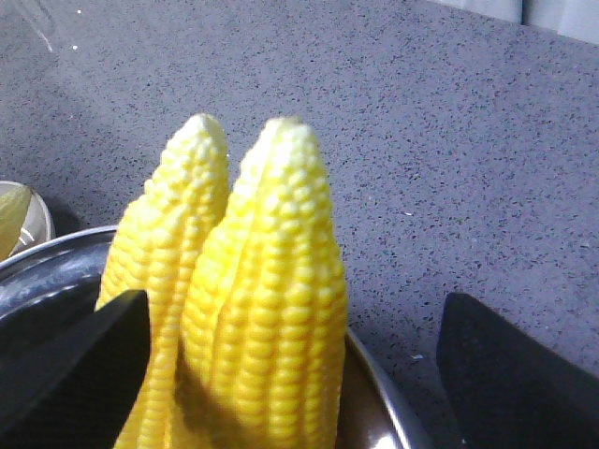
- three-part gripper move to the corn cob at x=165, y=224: 32 mm to the left, 28 mm up, 2 mm forward
